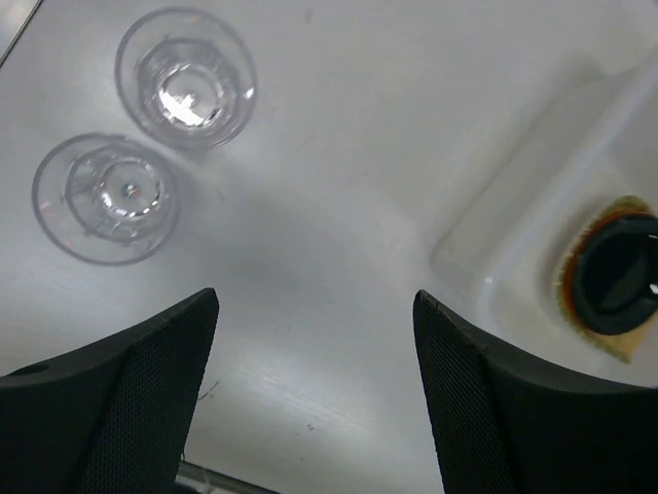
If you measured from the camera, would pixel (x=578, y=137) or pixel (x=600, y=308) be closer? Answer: pixel (x=578, y=137)
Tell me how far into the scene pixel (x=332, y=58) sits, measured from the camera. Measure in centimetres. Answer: approx. 35.9 centimetres
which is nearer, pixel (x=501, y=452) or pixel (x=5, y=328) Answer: pixel (x=501, y=452)
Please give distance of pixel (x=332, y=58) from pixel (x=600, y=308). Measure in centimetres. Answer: approx. 42.8 centimetres
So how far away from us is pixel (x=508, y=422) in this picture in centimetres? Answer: approx. 6.9 centimetres
